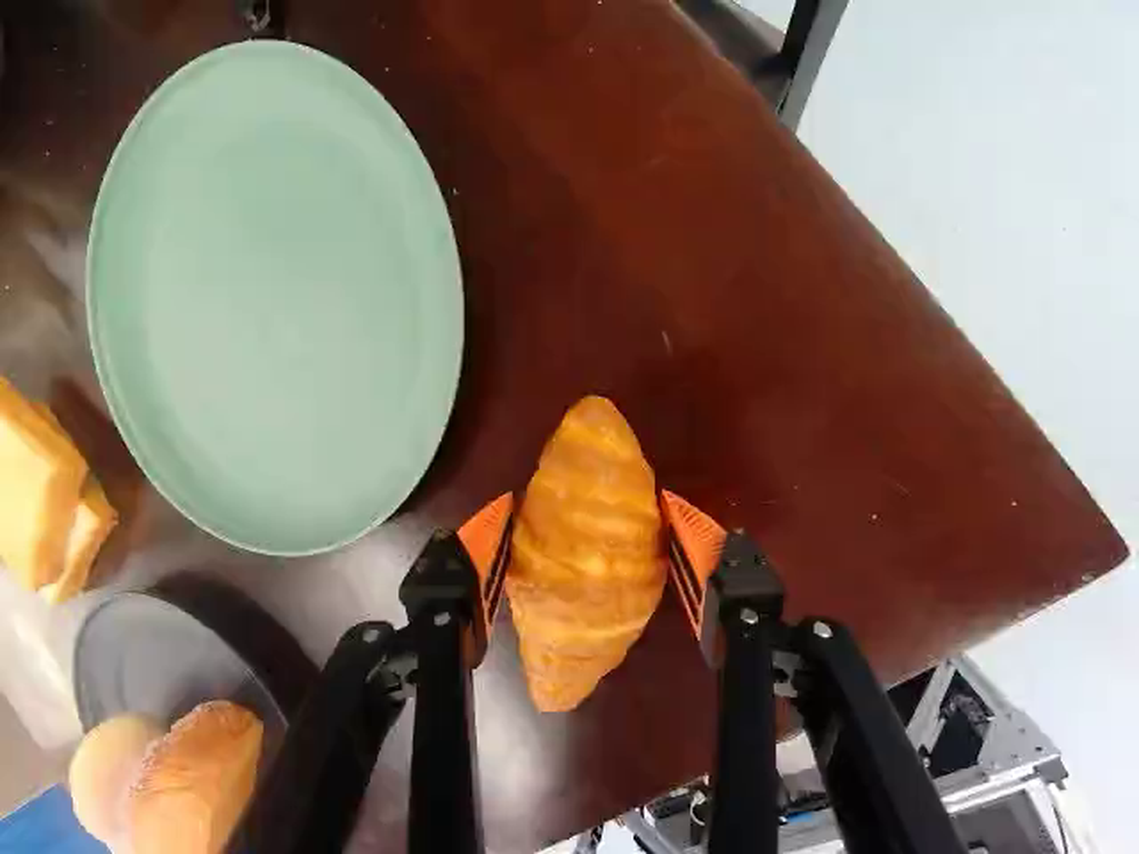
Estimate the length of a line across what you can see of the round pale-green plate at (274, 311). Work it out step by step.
Physical span ≈ 25.3 cm
Opposite edges: (274, 41), (274, 555)
Span in pixels = 555 - 41 = 514 px
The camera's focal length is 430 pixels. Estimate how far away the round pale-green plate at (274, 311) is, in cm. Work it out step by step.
Depth = focal length * physical span / span in pixels = 430 * 25.3 / 514 = 21.2 cm
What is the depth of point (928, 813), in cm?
7.8
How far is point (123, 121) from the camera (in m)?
0.240
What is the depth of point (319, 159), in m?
0.199
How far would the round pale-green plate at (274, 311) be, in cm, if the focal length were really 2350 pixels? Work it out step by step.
Depth = focal length * physical span / span in pixels = 2350 * 25.3 / 514 = 115.7 cm
